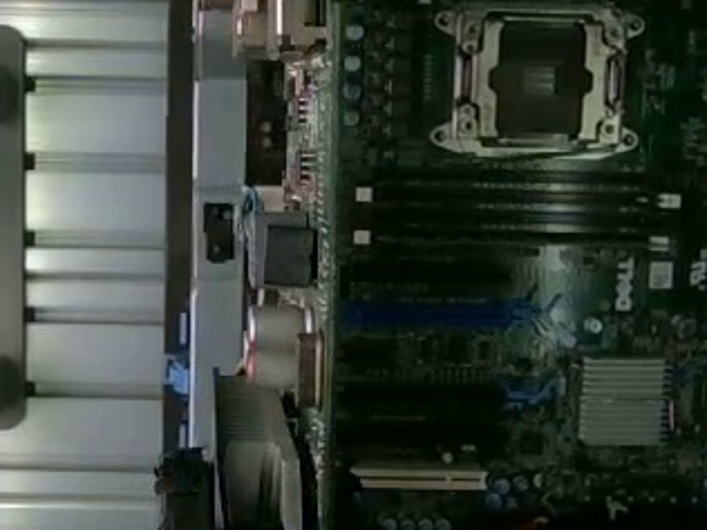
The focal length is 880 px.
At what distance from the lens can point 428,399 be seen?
459mm

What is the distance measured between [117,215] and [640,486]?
30.2 cm

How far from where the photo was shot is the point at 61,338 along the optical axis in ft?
1.458

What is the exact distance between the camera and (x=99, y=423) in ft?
1.483

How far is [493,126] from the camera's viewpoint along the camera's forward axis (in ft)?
1.453

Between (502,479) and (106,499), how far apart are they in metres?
0.205

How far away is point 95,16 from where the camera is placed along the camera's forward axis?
1.400ft

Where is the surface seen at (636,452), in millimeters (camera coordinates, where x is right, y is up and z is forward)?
(141, -95, 479)

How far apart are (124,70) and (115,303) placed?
4.72 inches

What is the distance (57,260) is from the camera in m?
0.439

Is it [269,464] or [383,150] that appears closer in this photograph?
[269,464]

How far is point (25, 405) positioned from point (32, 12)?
8.03 inches

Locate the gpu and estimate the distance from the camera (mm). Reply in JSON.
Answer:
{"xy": [267, 450], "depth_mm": 135}

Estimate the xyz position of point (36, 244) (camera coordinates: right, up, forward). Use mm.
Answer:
(-163, 10, 437)

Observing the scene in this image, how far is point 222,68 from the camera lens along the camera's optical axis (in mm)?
282

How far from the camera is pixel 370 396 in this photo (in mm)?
454

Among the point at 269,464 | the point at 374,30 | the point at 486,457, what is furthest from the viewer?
the point at 486,457
